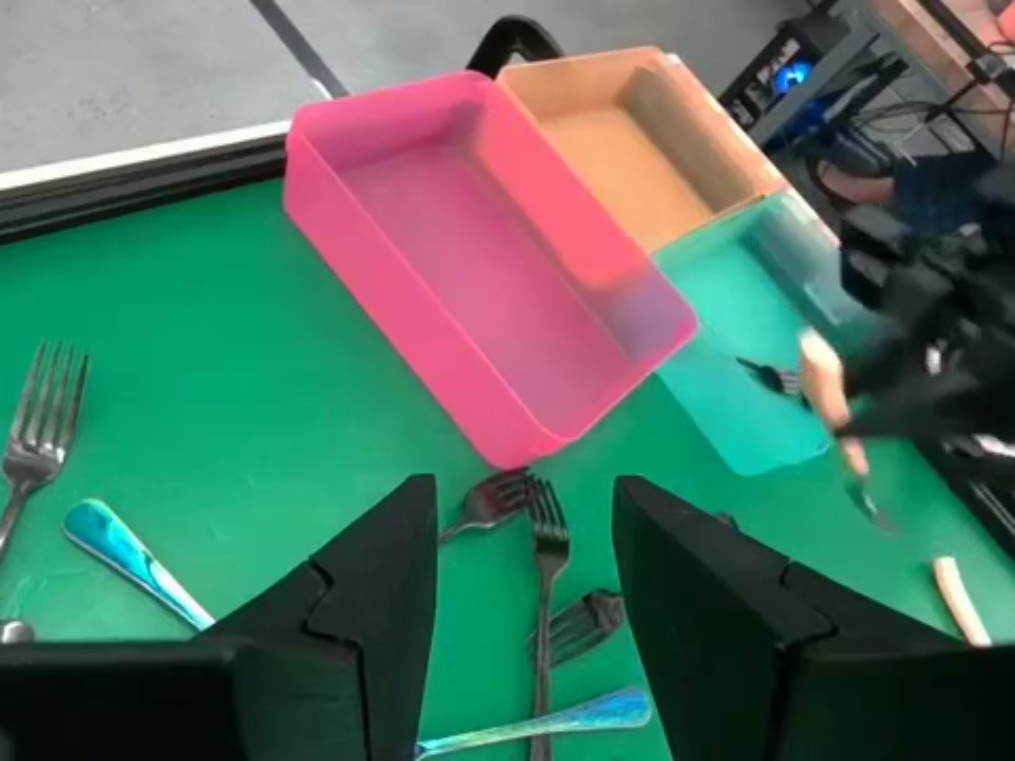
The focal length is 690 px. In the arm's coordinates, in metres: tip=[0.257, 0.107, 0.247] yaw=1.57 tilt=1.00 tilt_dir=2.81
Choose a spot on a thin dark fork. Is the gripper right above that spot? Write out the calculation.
Thin dark fork: at (49, 398)
Where the gripper would land: (229, 708)
Error right in the image ≈ -0.108 m
Error up in the image ≈ 0.127 m
Image right, in the arm's axes = (cos(yaw), sin(yaw)) = (cos(1.57), sin(1.57)) = (0.001, 1.000)
Image up, in the arm's axes = (-sin(yaw), cos(yaw)) = (-1.000, 0.001)
Move = error right × image right + error up × image up = -0.108 × (0.001, 1.000) + 0.127 × (-1.000, 0.001) = (-0.127, -0.108) m
Target = tip + move = (0.257, 0.107) + (-0.127, -0.108) = (0.130, -0.001) m
Distance to move = √((-0.127)² + (-0.108)²) = 0.167 m
Lined up (within 0.02 m)? 0.167 ≥ 0.02, so no
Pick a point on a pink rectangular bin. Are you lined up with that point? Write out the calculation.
Pink rectangular bin: at (529, 313)
Where the gripper would land: (229, 708)
Error right in the image ≈ 0.165 m
Error up in the image ≈ 0.274 m
Image right, in the arm's axes = (cos(yaw), sin(yaw)) = (cos(1.57), sin(1.57)) = (0.001, 1.000)
Image up, in the arm's axes = (-sin(yaw), cos(yaw)) = (-1.000, 0.001)
Move = error right × image right + error up × image up = 0.165 × (0.001, 1.000) + 0.274 × (-1.000, 0.001) = (-0.274, 0.165) m
Target = tip + move = (0.257, 0.107) + (-0.274, 0.165) = (-0.017, 0.272) m
Distance to move = √((-0.274)² + 0.165²) = 0.320 m
Lined up (within 0.02 m)? 0.320 ≥ 0.02, so no
